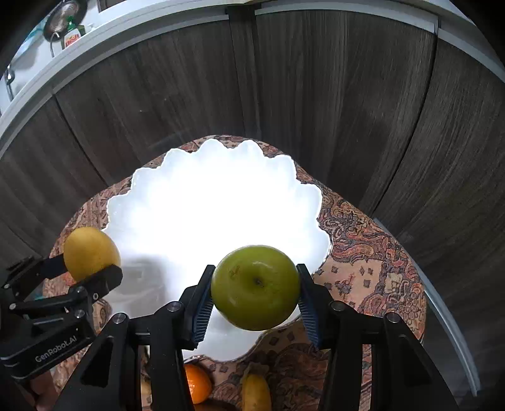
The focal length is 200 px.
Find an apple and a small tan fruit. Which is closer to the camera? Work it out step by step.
Apple: at (255, 284), depth ≈ 8.8 cm
Small tan fruit: at (255, 384), depth ≈ 13.2 cm
Compare the depths: 8.8 < 13.2
Answer: apple
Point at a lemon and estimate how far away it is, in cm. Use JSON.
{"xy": [90, 250], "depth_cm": 10.7}
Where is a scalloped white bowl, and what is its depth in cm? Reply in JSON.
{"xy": [214, 200], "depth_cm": 27.3}
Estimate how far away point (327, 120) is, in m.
0.28
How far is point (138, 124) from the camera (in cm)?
33.5
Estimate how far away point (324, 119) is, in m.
0.29
